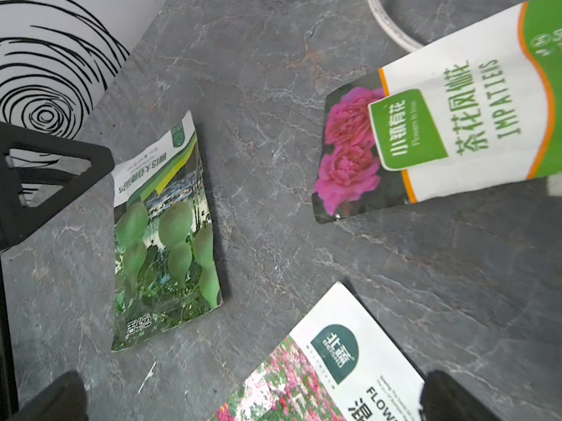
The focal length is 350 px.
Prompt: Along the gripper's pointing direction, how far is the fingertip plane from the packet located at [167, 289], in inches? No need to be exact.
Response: roughly 6 inches

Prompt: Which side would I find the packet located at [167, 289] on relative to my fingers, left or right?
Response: left

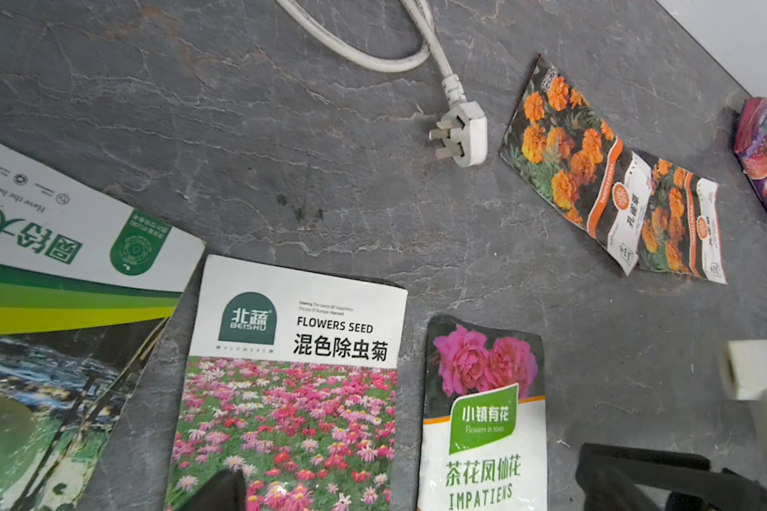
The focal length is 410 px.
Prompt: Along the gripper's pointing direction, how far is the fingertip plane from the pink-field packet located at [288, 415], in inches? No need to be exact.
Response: roughly 3 inches

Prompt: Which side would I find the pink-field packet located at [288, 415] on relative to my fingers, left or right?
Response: left

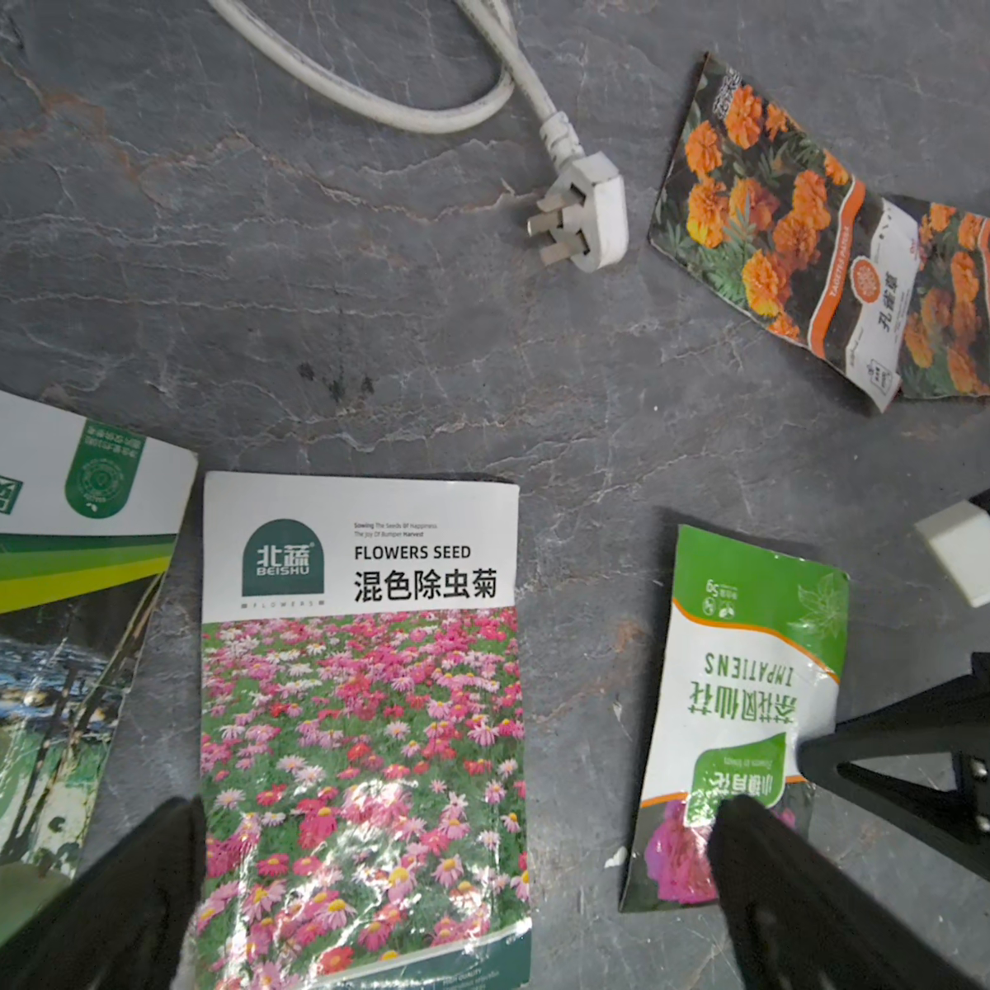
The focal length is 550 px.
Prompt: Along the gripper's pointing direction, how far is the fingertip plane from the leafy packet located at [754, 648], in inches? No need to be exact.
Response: roughly 5 inches

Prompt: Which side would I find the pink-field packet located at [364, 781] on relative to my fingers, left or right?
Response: left

